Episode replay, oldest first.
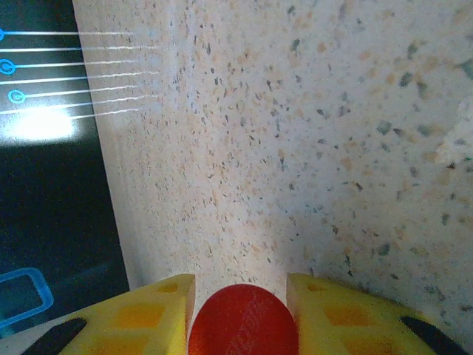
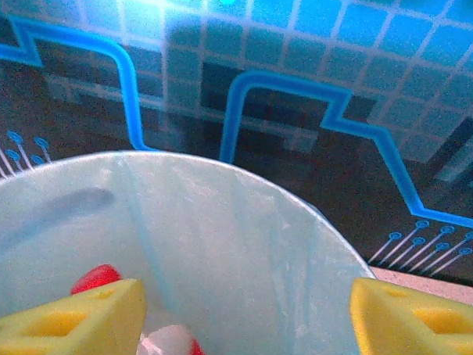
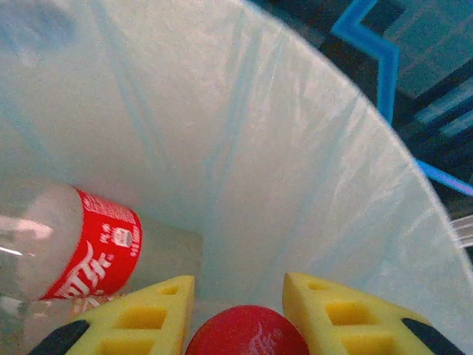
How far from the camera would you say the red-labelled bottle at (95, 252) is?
15.6cm
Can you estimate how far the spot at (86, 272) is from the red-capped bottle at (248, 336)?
12.3cm
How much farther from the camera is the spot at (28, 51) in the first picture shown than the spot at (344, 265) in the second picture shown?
18.1cm
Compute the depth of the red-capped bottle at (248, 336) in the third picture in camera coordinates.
6.5cm
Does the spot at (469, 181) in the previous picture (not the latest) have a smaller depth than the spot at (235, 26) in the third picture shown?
no
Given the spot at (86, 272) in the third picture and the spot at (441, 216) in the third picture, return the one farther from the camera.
the spot at (86, 272) in the third picture
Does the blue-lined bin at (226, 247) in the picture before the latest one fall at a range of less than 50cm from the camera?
yes
